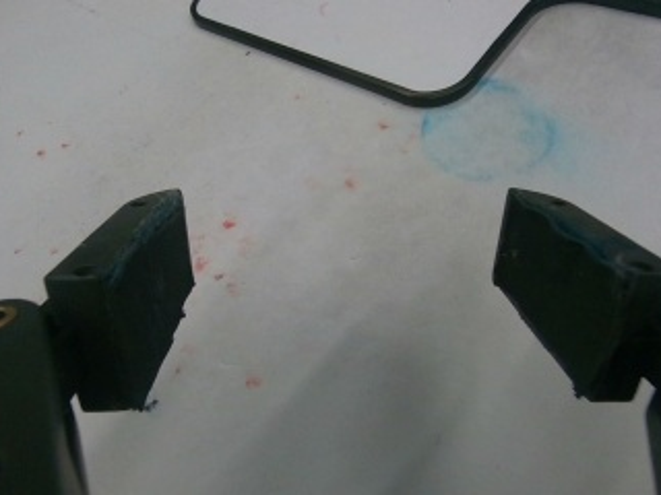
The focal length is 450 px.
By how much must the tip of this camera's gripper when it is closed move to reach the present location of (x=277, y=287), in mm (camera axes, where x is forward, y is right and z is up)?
(37, -19, -18)

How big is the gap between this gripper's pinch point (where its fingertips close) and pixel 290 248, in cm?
4.7

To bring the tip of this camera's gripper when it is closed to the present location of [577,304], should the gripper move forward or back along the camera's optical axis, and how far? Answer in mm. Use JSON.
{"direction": "back", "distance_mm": 25}

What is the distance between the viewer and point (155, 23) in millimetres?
240

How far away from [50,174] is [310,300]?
0.451 feet

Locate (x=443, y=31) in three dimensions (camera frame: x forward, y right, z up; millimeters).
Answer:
(189, 47, 91)

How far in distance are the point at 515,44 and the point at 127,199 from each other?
0.168 meters

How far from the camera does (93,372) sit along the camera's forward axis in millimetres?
77

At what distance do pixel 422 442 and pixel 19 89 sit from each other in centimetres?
26.0

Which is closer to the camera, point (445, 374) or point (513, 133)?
point (445, 374)

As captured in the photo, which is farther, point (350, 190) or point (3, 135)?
point (3, 135)

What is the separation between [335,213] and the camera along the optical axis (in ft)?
0.511

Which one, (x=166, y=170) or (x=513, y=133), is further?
(x=166, y=170)

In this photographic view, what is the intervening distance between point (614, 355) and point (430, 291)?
0.204 feet

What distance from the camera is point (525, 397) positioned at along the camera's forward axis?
116 mm

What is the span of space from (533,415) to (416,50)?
5.68 inches

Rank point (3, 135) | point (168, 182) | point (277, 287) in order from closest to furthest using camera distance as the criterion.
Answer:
point (277, 287) < point (168, 182) < point (3, 135)

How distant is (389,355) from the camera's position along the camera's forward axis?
128 millimetres

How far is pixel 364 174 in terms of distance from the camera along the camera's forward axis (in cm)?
16.2

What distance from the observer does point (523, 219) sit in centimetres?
9.7

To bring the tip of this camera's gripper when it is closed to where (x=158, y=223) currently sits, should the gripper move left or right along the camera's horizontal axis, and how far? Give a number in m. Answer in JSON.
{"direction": "left", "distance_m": 0.039}

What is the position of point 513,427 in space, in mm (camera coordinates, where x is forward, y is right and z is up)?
(113, 46, -45)

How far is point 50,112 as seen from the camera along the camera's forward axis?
0.713 feet

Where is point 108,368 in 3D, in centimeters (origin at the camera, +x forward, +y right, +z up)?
(7.7, -3.9, -2.1)

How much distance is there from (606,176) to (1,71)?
0.301 metres

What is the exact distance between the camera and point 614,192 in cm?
14.1

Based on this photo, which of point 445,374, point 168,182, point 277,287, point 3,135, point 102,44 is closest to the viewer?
point 445,374
